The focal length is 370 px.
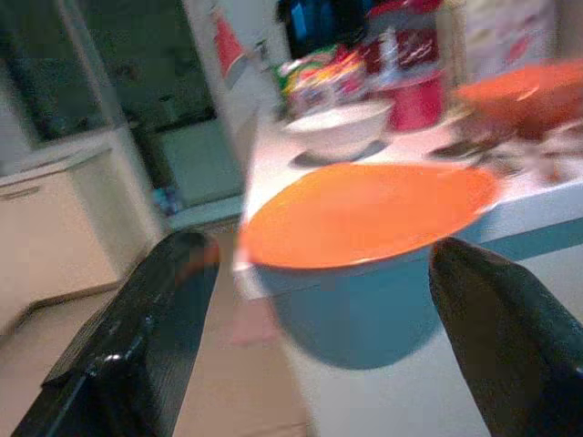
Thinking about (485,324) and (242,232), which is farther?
(242,232)

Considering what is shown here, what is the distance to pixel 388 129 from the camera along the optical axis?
64.1 cm

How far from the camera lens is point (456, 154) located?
0.451 metres

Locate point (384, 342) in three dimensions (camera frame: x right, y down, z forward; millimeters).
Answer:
(92, 130, 383)

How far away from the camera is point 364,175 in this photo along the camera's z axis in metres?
0.440

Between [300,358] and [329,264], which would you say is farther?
[300,358]

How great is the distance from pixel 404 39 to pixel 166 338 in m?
0.725

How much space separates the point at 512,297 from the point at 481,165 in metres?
0.376

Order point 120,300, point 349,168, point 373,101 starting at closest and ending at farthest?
point 120,300 → point 349,168 → point 373,101

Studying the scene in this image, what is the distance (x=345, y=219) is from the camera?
0.358 m

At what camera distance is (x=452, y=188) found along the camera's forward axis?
0.351 meters

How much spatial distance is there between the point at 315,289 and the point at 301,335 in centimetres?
5.8

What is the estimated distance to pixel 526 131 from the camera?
445 mm

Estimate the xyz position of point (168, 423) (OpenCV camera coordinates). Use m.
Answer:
(-0.024, 0.039, 0.070)

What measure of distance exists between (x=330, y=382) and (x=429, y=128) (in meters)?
0.425

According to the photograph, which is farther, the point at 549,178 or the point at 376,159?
the point at 376,159

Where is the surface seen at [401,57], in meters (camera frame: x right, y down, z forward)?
(0.190, -0.286, 0.670)

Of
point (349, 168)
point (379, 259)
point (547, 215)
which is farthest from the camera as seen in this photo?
point (349, 168)

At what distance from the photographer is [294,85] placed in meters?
0.683

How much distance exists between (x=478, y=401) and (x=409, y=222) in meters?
0.252

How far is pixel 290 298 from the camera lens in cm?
34.9

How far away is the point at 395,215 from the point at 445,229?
6.6 centimetres

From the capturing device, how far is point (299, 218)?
0.379 meters
